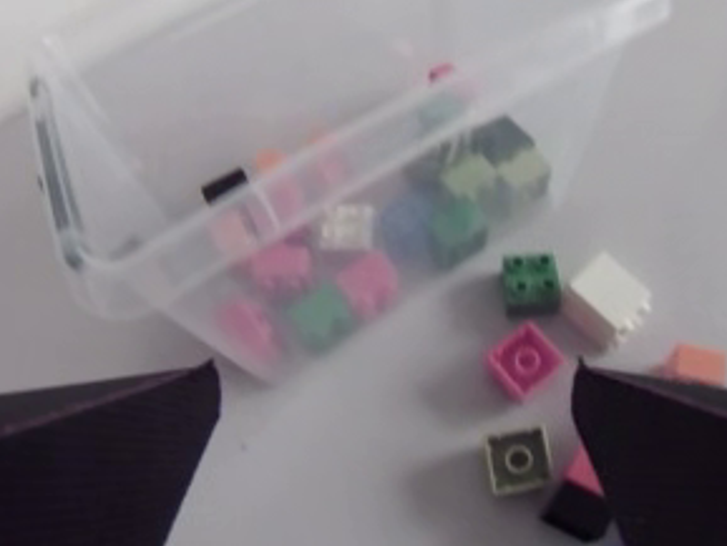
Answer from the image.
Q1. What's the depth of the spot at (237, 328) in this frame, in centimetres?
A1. about 25.3 centimetres

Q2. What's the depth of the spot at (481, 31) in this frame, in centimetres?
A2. about 35.7 centimetres

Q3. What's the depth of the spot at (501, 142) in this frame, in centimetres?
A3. about 25.1 centimetres

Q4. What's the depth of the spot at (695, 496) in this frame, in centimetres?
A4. about 6.1 centimetres

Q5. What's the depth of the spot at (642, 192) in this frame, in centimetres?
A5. about 35.9 centimetres

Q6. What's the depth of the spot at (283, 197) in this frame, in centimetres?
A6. about 17.7 centimetres

